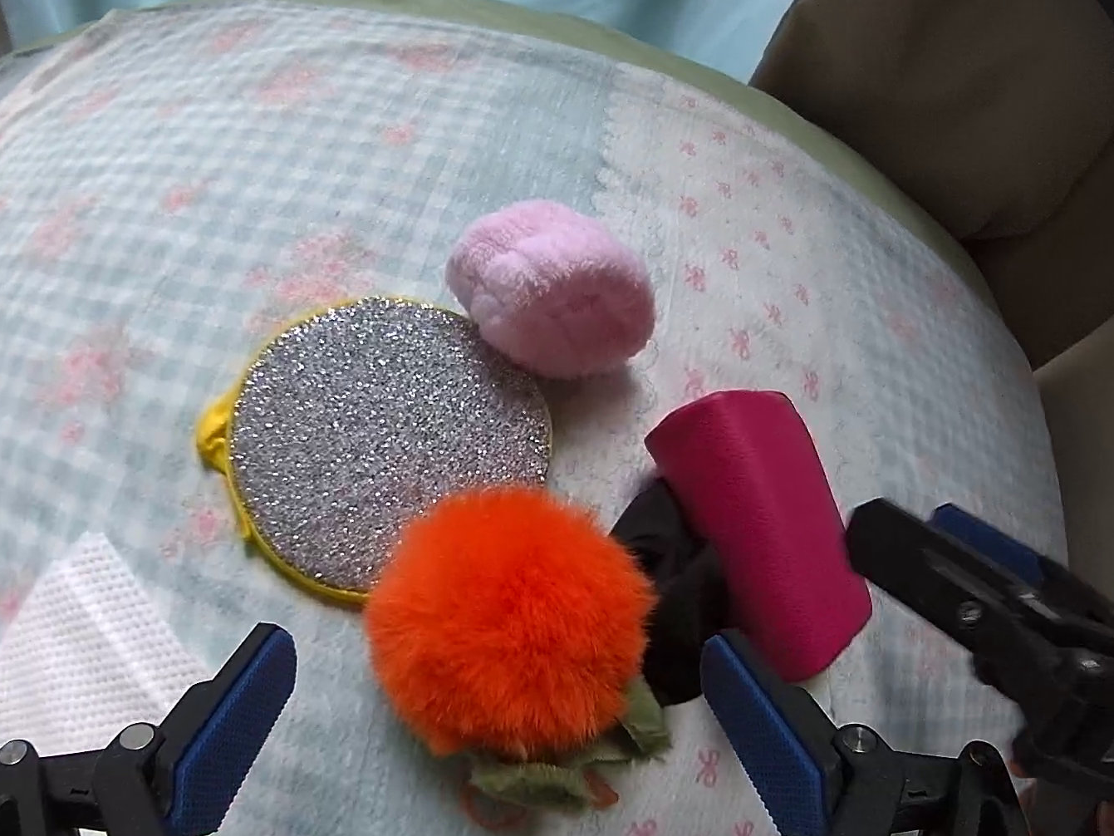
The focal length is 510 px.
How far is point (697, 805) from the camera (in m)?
0.157
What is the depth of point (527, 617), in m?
0.106
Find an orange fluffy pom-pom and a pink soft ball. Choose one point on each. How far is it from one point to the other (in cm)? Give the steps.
Orange fluffy pom-pom: pixel (507, 612), depth: about 10.6 cm
Pink soft ball: pixel (548, 285), depth: about 14.3 cm
Gap in the image plane: about 8.7 cm
Depth gap = 14.3 - 10.6 = 3.7 cm
Distance = sqrt(gap in the image plane^2 + depth gap^2) = sqrt(8.7^2 + 3.7^2) = 9.5 cm
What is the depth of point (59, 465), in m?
0.144
